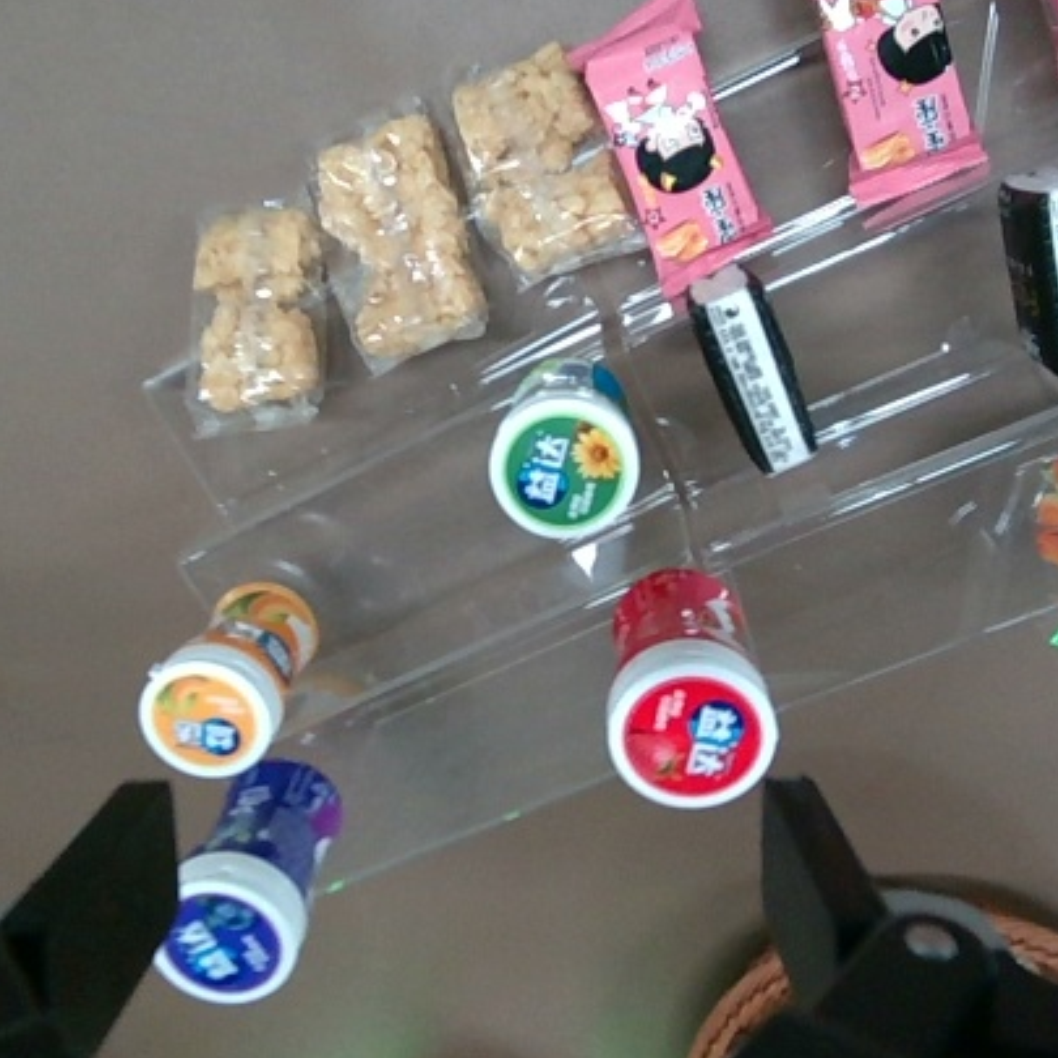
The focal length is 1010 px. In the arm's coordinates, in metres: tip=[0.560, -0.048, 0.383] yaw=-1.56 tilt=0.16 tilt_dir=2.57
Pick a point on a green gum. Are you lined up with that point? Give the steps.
Green gum: pixel (565, 461)
Where the gripper would land: (570, 432)
Error right in the picture ≈ -0.002 m
Error up in the picture ≈ -0.011 m
Picture right, in the arm's axes = (cos(yaw), sin(yaw)) = (cos(-1.56), sin(-1.56)) = (0.011, -1.000)
Picture up, in the arm's axes = (-sin(yaw), cos(yaw)) = (1.000, 0.011)
Move = error right × picture right + error up × picture up = -0.002 × (0.011, -1.000) + (-0.011) × (1.000, 0.011) = (-0.011, 0.002) m
Target = tip + move = (0.560, -0.048) + (-0.011, 0.002) = (0.549, -0.046) m
Length of the move = √((-0.011)² + 0.002²) = 0.011 m
Lined up (within 0.02 m)? 0.011 < 0.02, so yes
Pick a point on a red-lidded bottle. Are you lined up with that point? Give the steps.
Red-lidded bottle: pixel (688, 711)
Where the gripper would land: (570, 432)
Error right in the picture ≈ 0.041 m
Error up in the picture ≈ -0.077 m
Picture right, in the arm's axes = (cos(yaw), sin(yaw)) = (cos(-1.56), sin(-1.56)) = (0.011, -1.000)
Picture up, in the arm's axes = (-sin(yaw), cos(yaw)) = (1.000, 0.011)
Move = error right × picture right + error up × picture up = 0.041 × (0.011, -1.000) + (-0.077) × (1.000, 0.011) = (-0.077, -0.042) m
Target = tip + move = (0.560, -0.048) + (-0.077, -0.042) = (0.483, -0.090) m
Length of the move = √((-0.077)² + (-0.042)²) = 0.088 m
Lined up (within 0.02 m)? 0.088 ≥ 0.02, so no
